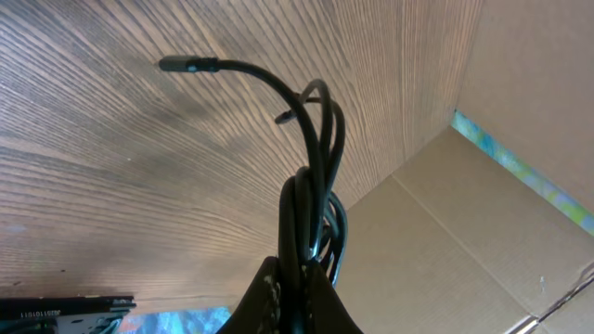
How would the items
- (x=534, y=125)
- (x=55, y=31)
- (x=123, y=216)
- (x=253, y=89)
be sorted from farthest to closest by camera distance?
(x=534, y=125) > (x=123, y=216) > (x=253, y=89) > (x=55, y=31)

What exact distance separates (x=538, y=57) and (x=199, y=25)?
0.51m

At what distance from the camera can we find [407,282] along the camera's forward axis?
0.73m

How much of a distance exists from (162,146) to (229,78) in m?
0.10

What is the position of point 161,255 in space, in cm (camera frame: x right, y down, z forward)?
(-20.9, 13.5, 46.1)

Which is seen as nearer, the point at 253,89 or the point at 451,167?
the point at 253,89

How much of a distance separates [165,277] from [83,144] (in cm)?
33.2

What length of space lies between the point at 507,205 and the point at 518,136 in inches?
6.94

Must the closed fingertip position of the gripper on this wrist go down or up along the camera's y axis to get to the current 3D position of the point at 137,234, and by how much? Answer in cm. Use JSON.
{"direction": "down", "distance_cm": 5.4}

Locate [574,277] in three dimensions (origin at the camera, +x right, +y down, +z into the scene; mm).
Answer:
(584, 233, 631)

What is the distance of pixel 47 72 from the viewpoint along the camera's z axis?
0.21m

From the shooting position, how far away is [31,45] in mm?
195

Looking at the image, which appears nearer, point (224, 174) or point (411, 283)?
point (224, 174)

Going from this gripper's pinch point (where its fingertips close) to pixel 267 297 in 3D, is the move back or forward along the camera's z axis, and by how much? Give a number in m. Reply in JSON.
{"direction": "back", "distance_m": 0.027}

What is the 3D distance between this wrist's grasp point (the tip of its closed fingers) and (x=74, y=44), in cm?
22.5

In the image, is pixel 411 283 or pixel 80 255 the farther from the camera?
pixel 411 283

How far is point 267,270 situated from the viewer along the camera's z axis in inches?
3.24

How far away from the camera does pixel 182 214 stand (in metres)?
0.42

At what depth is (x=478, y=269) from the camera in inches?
27.28

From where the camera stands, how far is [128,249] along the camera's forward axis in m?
0.40

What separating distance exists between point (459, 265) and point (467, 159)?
10.78 inches

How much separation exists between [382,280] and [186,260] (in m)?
0.49

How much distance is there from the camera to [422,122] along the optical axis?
70.1 cm

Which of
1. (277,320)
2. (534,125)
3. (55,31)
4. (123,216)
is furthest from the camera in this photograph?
(534,125)

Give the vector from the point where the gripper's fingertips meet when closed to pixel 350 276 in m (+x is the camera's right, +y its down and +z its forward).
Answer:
(0.137, 0.251, 0.687)

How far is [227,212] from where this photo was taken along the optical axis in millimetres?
483

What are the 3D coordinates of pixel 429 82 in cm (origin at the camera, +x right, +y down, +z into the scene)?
(24.9, -16.2, 56.9)
